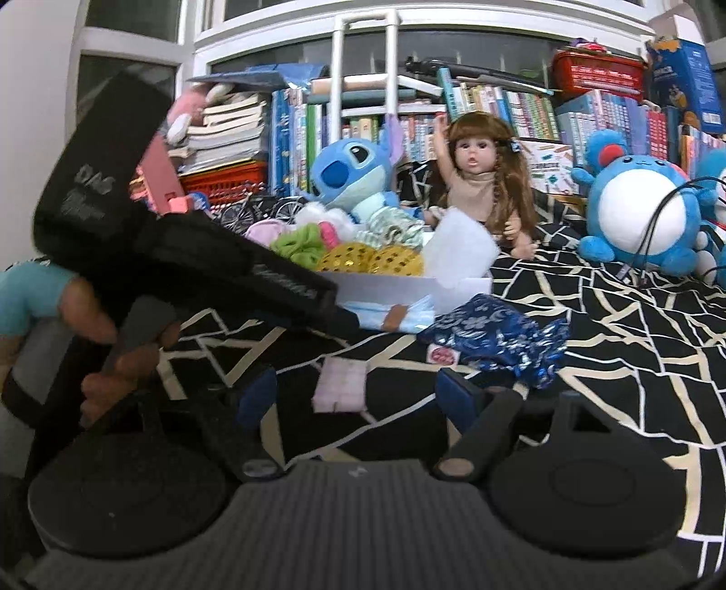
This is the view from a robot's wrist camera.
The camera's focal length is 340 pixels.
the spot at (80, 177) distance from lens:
8.6 centimeters
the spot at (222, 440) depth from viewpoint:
6.9 centimeters
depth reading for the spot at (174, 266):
11.4 centimeters
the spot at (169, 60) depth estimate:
71.0 centimeters
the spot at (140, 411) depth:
7.6 centimeters
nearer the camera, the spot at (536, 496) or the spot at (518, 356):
the spot at (536, 496)
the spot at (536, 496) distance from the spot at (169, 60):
114.8 centimeters
